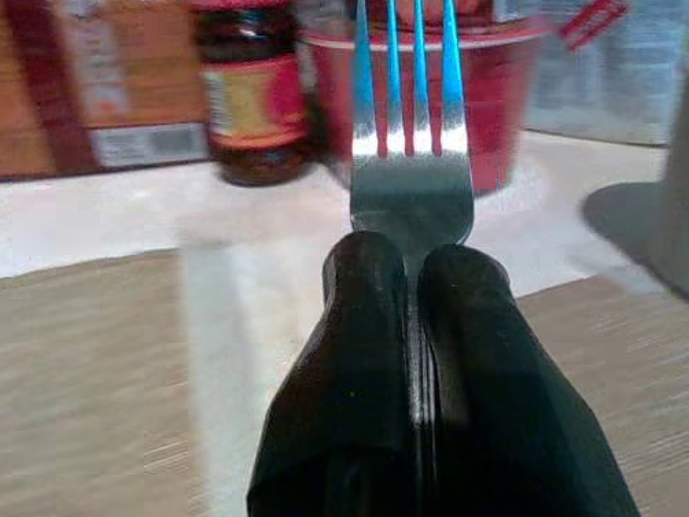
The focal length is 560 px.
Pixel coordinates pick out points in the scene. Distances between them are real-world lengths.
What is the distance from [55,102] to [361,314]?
31.6 cm

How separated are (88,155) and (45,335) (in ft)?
0.55

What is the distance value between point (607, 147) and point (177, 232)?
0.26m

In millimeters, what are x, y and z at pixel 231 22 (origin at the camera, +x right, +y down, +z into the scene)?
(-57, -119, 279)

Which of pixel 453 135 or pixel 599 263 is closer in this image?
pixel 453 135

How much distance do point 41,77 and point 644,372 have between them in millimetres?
332

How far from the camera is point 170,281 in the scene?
0.24 meters

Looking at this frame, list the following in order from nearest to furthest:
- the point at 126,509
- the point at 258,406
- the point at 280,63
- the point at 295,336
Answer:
the point at 126,509
the point at 258,406
the point at 295,336
the point at 280,63

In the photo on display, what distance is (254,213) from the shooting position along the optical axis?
0.29m

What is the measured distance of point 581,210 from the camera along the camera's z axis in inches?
10.68

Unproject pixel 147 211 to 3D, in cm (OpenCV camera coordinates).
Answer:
(-10.5, -2.5, 30.2)

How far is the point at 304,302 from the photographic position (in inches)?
8.68

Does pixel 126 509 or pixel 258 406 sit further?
pixel 258 406

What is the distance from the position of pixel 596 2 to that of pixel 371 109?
0.25 meters

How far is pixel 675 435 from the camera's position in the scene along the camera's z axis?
0.15m

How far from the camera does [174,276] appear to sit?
0.792ft

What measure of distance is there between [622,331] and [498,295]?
0.13m

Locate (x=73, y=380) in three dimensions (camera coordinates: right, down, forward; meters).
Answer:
(-0.089, 0.040, 0.189)

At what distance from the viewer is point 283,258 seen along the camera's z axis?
25.1cm

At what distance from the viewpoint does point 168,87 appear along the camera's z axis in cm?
32.9

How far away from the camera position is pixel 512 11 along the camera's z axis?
0.815ft

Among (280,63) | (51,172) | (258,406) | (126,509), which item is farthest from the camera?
(51,172)

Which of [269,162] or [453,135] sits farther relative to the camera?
[269,162]
